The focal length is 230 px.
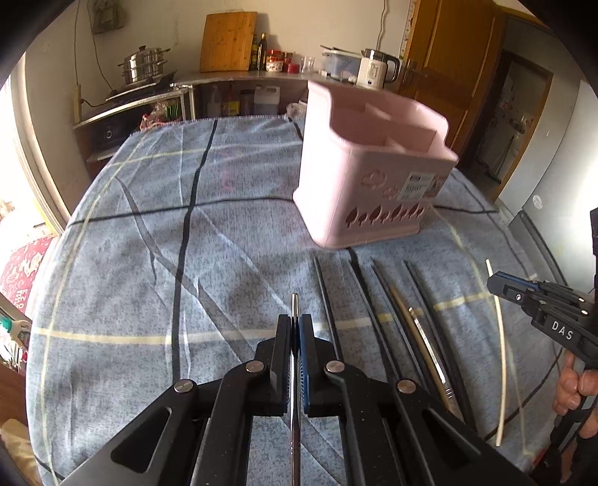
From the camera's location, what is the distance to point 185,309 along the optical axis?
6.61 inches

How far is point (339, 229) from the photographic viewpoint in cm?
21.5

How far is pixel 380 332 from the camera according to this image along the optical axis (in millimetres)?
175

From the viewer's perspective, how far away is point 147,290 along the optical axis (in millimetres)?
172

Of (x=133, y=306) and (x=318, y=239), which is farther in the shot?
(x=318, y=239)

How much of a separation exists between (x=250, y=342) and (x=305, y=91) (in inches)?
63.56

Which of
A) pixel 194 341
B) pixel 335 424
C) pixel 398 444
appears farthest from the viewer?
pixel 194 341

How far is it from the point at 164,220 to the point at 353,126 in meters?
0.215

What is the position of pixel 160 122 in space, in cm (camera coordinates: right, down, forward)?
(-69.1, -71.3, 86.0)

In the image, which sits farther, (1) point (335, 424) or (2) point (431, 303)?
(2) point (431, 303)

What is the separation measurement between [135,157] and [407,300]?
0.467 metres

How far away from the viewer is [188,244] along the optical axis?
0.677 feet

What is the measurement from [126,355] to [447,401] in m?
0.272

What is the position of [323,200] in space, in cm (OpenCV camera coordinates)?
(2.5, -5.6, 20.4)

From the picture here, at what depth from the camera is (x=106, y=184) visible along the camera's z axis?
25.6 centimetres

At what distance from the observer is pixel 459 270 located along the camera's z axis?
0.746 feet

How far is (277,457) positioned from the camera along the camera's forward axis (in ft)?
0.368

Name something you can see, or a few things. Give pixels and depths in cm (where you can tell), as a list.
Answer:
- kitchen counter (239, 75): 84.3 cm
- pink utensil basket (370, 176): 16.9 cm
- thin metal chopstick (294, 305)
- blue checked cloth (150, 262): 18.9 cm
